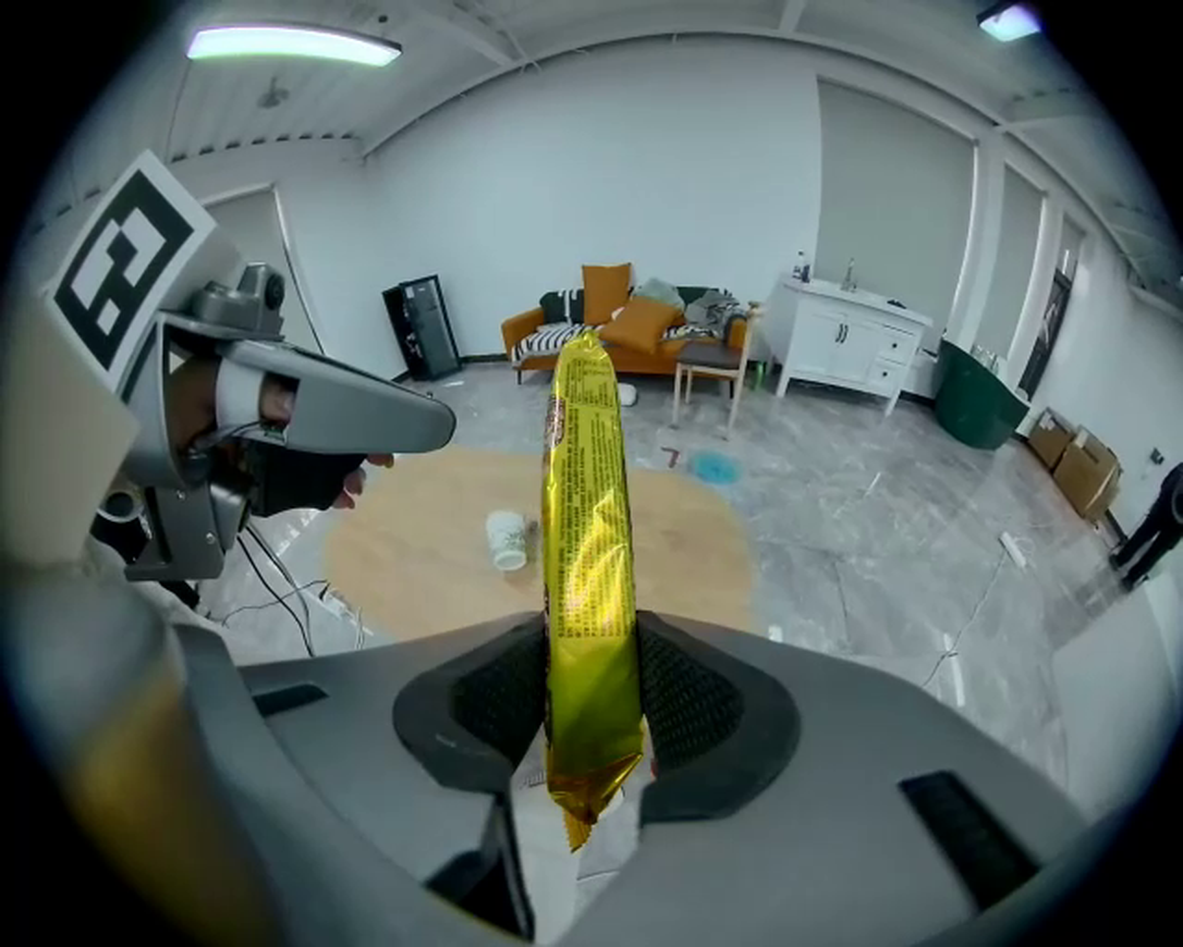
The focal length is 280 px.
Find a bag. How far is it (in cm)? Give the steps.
Position in the image: (586, 539)
Endpoints: (547, 591), (635, 590)
Span in the image = sqrt((635 - 547)**2 + (591 - 590)**2) = 88 px
Physical span ~ 3.2 cm
Depth = focal length * physical span / span in the image = 280 * 3.2 / 88 = 10.2 cm
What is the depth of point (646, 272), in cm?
186.7
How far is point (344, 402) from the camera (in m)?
0.09
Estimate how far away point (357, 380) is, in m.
0.09
